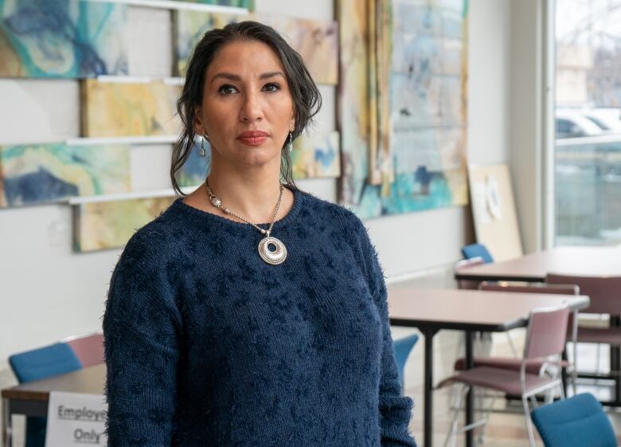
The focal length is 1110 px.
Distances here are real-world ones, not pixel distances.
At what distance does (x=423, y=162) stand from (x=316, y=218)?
25.8ft

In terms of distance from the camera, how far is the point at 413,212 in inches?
376

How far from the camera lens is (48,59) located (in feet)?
19.1

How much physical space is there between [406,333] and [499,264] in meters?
1.52

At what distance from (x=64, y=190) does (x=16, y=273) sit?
0.54m

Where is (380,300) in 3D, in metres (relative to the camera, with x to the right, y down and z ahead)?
(0.12, 0.14, 1.95)

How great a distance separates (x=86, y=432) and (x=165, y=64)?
322 cm

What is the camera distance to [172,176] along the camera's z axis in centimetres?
191

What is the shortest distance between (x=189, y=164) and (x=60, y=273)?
127cm

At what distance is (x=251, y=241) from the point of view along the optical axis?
1.78 meters

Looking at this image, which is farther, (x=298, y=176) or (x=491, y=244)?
(x=491, y=244)

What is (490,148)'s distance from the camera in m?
11.0

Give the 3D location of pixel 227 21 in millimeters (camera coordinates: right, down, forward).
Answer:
(-536, -1298, 7129)

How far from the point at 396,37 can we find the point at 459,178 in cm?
173

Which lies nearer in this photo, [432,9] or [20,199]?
[20,199]

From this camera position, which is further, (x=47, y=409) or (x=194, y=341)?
(x=47, y=409)

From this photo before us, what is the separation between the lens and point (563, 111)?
1122cm

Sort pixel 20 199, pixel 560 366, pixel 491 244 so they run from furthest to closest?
pixel 491 244 → pixel 560 366 → pixel 20 199

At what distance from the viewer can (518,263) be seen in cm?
783

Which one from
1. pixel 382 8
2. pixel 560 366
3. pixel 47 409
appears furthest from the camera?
pixel 382 8

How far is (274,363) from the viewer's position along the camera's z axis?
1.71 meters

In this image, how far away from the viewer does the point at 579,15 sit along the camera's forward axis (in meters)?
11.1

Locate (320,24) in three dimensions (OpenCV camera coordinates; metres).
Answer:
(0.07, -1.48, 8.21)
